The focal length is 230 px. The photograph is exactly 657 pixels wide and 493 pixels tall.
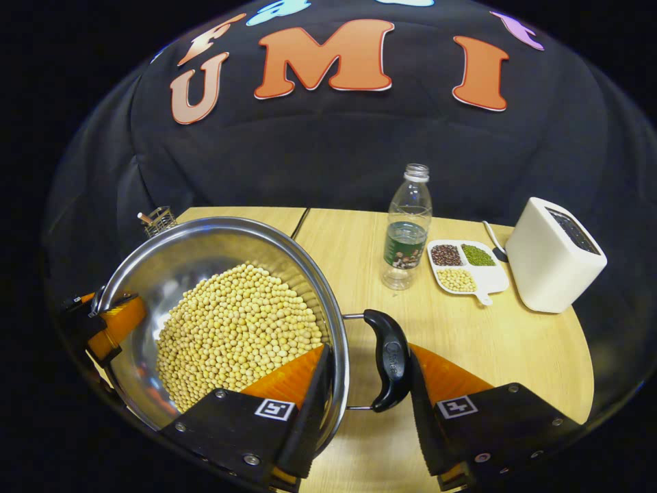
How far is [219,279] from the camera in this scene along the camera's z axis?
205mm

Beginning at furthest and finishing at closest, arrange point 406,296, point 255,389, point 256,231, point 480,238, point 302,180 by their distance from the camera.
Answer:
point 302,180, point 480,238, point 406,296, point 256,231, point 255,389

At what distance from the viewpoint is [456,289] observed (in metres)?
0.272

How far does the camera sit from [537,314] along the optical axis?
21.6 centimetres

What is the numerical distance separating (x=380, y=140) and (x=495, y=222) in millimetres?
415

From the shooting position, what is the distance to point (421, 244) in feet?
0.802

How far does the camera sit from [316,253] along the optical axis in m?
0.394

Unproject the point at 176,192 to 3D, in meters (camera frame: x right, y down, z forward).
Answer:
(-0.549, -0.234, 0.654)

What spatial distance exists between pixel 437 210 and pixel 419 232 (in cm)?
37.6

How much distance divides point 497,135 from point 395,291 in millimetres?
511

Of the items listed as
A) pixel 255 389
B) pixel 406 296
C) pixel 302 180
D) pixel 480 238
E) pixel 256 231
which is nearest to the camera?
pixel 255 389

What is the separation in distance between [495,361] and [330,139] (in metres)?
0.568

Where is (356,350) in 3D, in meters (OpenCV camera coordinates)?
(0.031, 0.135, 0.233)

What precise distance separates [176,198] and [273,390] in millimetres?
846

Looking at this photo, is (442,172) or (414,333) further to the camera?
(442,172)

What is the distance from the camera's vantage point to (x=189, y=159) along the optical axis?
581 millimetres

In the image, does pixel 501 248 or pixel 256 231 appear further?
pixel 501 248

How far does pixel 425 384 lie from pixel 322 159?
0.544 meters

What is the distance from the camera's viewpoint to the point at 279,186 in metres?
0.587

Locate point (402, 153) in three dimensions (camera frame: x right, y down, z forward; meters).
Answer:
(0.168, -0.255, 0.476)

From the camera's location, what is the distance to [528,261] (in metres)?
0.257

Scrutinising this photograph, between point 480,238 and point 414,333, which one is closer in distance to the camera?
point 414,333

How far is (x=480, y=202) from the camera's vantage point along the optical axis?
1.639ft
